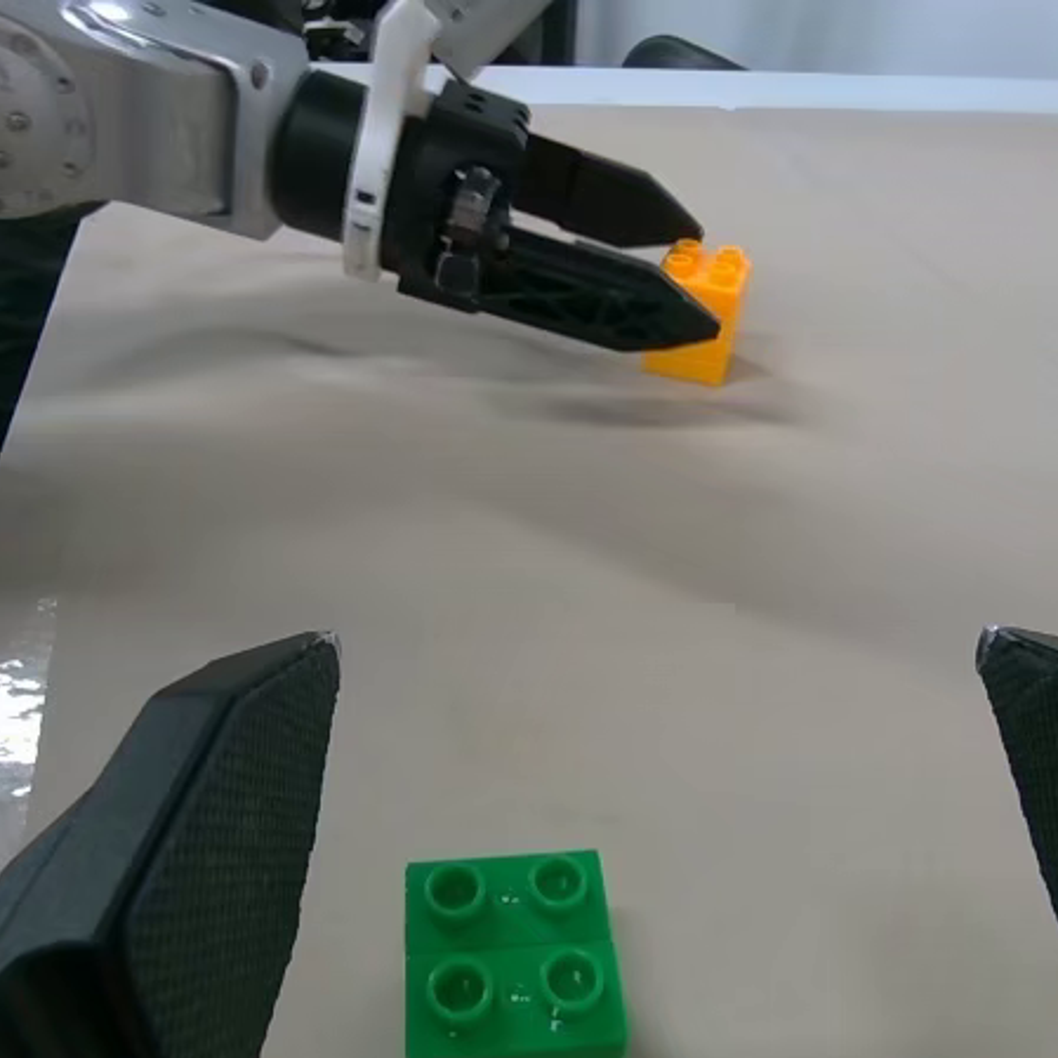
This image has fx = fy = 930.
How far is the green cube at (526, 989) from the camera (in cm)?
13.7
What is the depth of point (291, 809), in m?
0.09
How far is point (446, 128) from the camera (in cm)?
26.5
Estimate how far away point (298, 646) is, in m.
0.09
